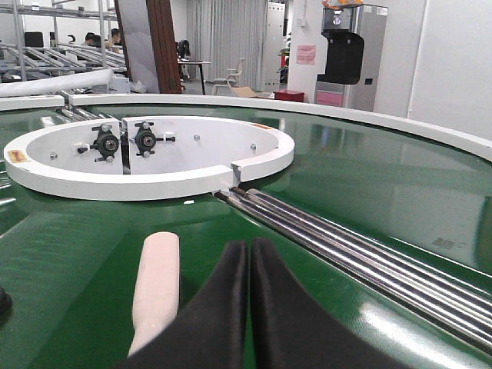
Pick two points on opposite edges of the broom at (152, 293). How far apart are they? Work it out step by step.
Real span ≈ 3.9 cm
Edges: (134, 292), (179, 296)
Span in pixels = √((179 − 134)² + (296 − 292)²) = 45 px
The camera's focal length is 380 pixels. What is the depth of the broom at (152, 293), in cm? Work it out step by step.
Distance = focal length × real span ÷ span in pixels = 380 × 3.9 ÷ 45 = 32.9 cm
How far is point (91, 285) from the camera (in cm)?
41.7
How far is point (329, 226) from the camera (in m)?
0.579
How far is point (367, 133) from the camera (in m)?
1.251
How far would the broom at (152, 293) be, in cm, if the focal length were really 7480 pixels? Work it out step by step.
Distance = focal length × real span ÷ span in pixels = 7480 × 3.9 ÷ 45 = 648.3 cm
